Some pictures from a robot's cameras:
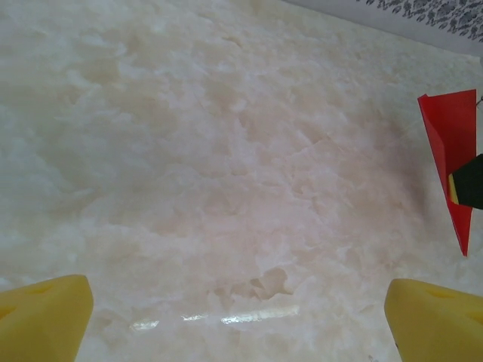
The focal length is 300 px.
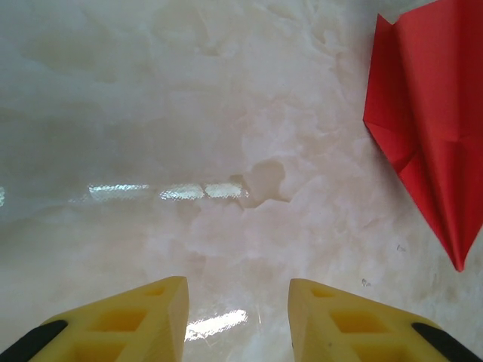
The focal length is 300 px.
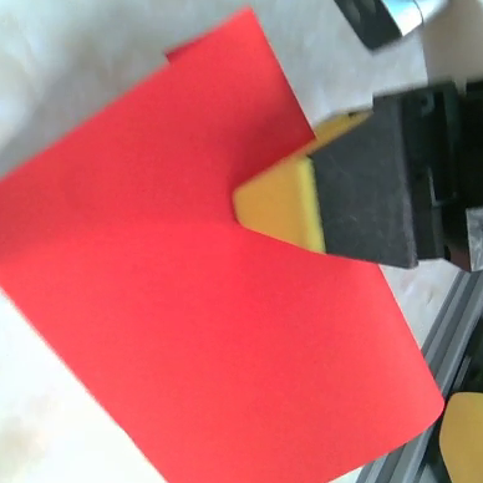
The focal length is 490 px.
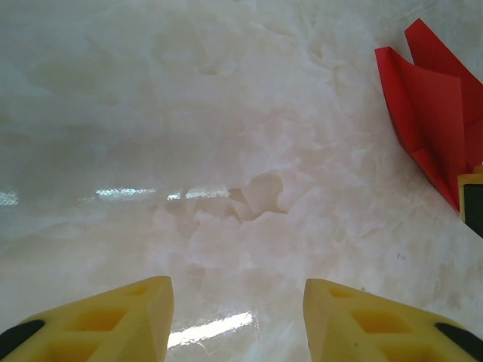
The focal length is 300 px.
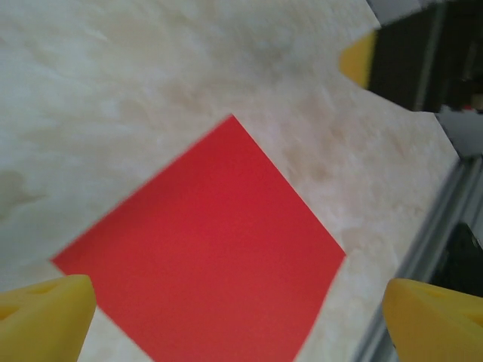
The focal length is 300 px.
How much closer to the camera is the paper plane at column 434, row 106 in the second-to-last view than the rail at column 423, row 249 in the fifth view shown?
15.8 centimetres
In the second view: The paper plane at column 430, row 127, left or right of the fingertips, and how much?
Right: 14.3 centimetres
